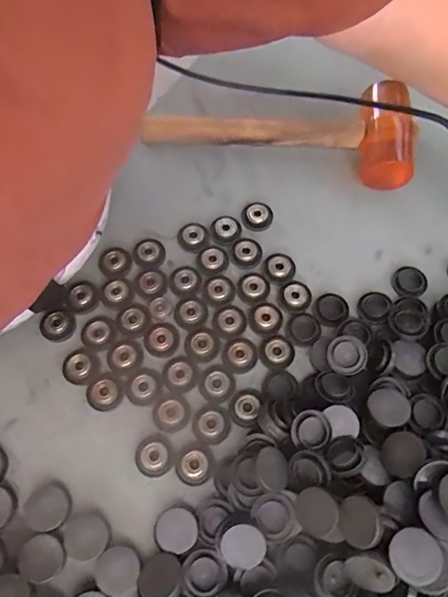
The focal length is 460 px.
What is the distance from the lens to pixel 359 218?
1.606 ft

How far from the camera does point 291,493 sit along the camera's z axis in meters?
0.357

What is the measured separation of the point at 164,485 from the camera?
0.383 m

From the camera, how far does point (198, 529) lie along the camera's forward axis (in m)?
0.362

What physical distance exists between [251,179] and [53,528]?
384 mm

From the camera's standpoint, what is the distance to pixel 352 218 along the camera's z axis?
49.0cm

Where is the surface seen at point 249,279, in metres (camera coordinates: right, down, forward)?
(0.025, -0.018, 0.457)

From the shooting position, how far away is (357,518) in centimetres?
32.3

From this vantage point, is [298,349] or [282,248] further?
[282,248]

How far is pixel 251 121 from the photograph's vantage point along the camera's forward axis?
0.501 m

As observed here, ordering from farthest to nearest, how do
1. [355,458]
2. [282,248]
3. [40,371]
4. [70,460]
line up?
[282,248], [40,371], [70,460], [355,458]

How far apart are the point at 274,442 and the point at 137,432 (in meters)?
0.118

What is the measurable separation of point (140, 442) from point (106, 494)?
4.8 cm

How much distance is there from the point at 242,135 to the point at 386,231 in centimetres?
18.3

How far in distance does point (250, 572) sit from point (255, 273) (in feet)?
0.844

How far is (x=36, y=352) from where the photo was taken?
0.434 metres

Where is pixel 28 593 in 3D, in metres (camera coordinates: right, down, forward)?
(-0.146, 0.220, 0.347)

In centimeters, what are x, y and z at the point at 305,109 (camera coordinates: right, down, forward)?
(8.9, -20.7, 51.1)

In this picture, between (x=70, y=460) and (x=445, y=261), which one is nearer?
(x=70, y=460)

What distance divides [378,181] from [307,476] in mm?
309

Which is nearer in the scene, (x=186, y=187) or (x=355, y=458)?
(x=355, y=458)

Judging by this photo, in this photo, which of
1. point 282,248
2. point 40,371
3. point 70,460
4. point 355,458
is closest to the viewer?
point 355,458

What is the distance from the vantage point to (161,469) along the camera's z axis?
0.386 meters
